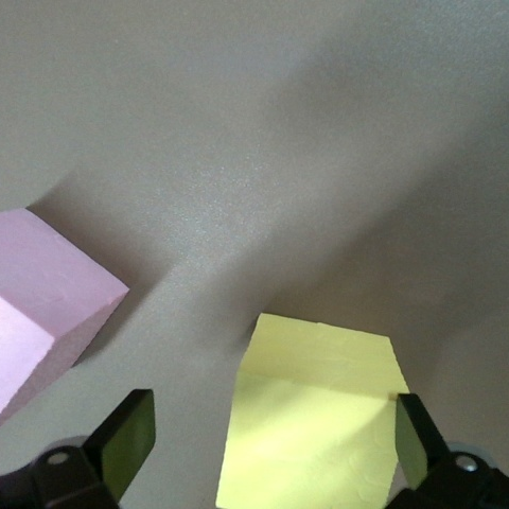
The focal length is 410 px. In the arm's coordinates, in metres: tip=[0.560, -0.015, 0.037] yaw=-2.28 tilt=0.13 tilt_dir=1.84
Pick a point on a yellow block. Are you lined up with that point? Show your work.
Yellow block: at (313, 414)
Spot straight below the gripper: (275, 414)
Error right in the picture ≈ 0.016 m
Error up in the picture ≈ 0.012 m
Picture right, in the arm's axes = (cos(yaw), sin(yaw)) = (cos(-2.28), sin(-2.28)) = (-0.651, -0.759)
Picture up, in the arm's axes = (-sin(yaw), cos(yaw)) = (0.759, -0.651)
Move = error right × picture right + error up × picture up = 0.016 × (-0.651, -0.759) + 0.012 × (0.759, -0.651) = (-0.001, -0.020) m
New position = tip + move = (0.560, -0.015) + (-0.001, -0.020) = (0.559, -0.035) m
Length of the move = √((-0.001)² + (-0.020)²) = 0.02002 m
Lined up (within 0.02 m)? 0.02002 ≥ 0.02, so no
